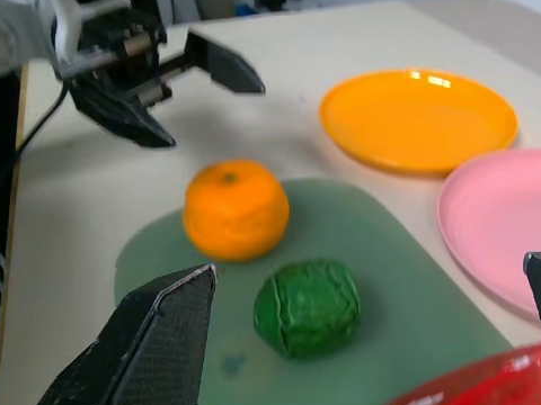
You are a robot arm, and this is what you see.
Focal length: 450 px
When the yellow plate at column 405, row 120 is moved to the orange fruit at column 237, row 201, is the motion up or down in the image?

Down.

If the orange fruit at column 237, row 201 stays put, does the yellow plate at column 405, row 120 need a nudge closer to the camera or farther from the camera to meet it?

Closer.

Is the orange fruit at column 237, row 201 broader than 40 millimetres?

Yes.

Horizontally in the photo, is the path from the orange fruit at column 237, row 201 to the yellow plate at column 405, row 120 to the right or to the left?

Right.

